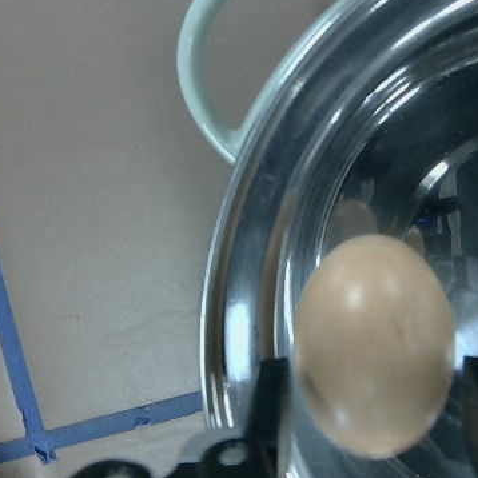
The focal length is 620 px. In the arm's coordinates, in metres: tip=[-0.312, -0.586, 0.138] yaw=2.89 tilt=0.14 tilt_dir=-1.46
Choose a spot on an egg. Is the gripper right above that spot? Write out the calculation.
Egg: at (371, 363)
Spot straight below the gripper: (374, 397)
Gap right in the picture ≈ -0.001 m
Gap up in the picture ≈ 0.013 m
Picture right, in the arm's axes = (cos(yaw), sin(yaw)) = (cos(2.89), sin(2.89)) = (-0.969, 0.249)
Picture up, in the arm's axes = (-sin(yaw), cos(yaw)) = (-0.249, -0.969)
Move = gap right × picture right + gap up × picture up = -0.001 × (-0.969, 0.249) + 0.013 × (-0.249, -0.969) = (-0.002, -0.013) m
Goal = tip + move = (-0.312, -0.586) + (-0.002, -0.013) = (-0.314, -0.599) m
Length of the move = √((-0.002)² + (-0.013)²) = 0.013 m
Lined up (within 0.02 m)? 0.013 < 0.02, so yes
